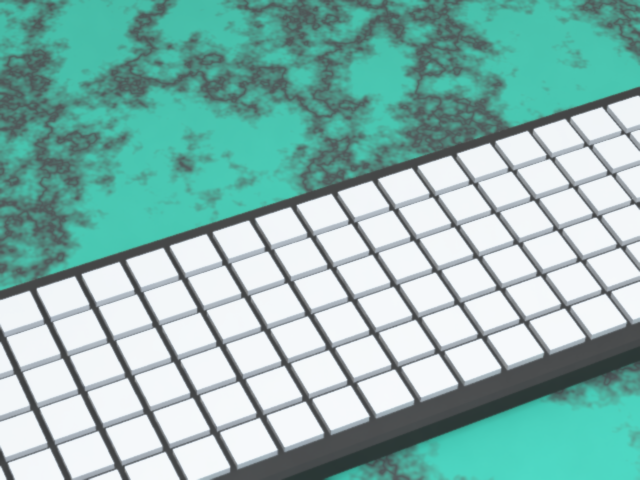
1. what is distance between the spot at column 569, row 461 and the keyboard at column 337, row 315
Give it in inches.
around 4.2 inches
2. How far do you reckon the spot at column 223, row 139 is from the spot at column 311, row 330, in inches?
around 5.2 inches
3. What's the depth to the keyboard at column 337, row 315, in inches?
around 28.3 inches
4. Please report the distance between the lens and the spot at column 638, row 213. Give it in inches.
around 30.0 inches
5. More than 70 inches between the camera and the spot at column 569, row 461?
no
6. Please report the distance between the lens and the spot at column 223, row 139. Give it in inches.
around 31.9 inches
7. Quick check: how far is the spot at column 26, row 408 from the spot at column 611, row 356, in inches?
around 8.9 inches
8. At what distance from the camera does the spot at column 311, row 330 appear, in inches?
around 28.1 inches
